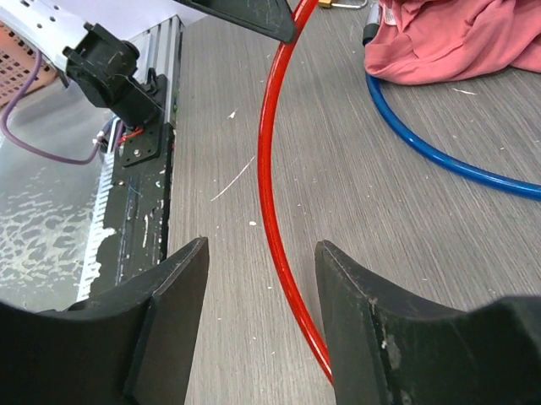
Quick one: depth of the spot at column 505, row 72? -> 346 millimetres
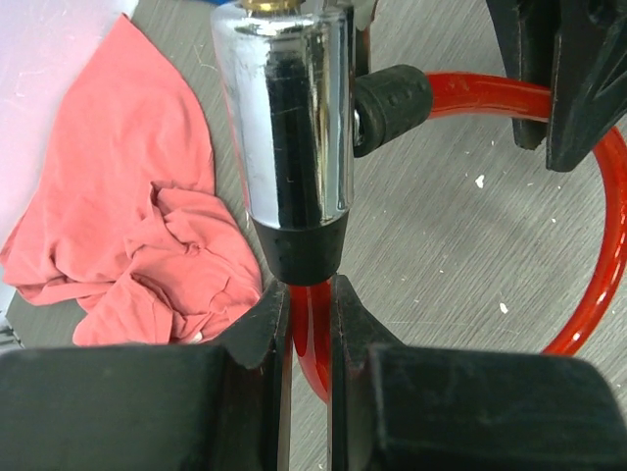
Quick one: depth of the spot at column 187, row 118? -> 460 millimetres
